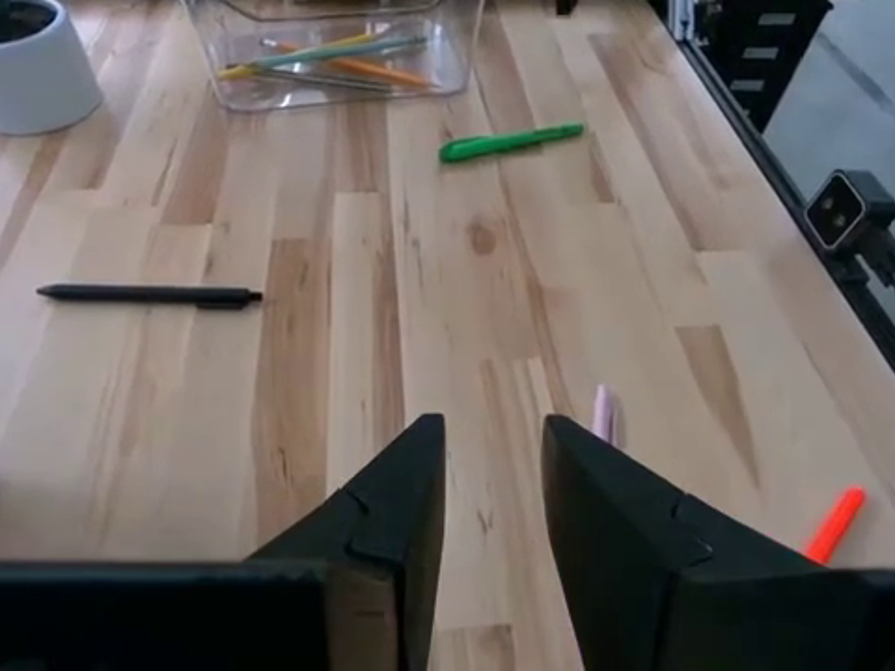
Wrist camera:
(1) If the image's left-right axis were reversed, which side of the black pen near (x=206, y=297) would the orange pencil near (x=830, y=532) be on: left or right?
Solution: left
(2) If the image is covered over from the bottom upward, is the black pen near (x=206, y=297) hidden before the orange pencil near (x=830, y=532)?
Solution: no
(3) If paint floods the photo upward from the bottom, does the black pen near (x=206, y=297) stay clear of it longer than the orange pencil near (x=830, y=532)?
Solution: yes
(4) Exchanging the orange pencil near (x=830, y=532) with the black pen near (x=206, y=297), does the black pen near (x=206, y=297) travel toward the image's right or left side?
Solution: right
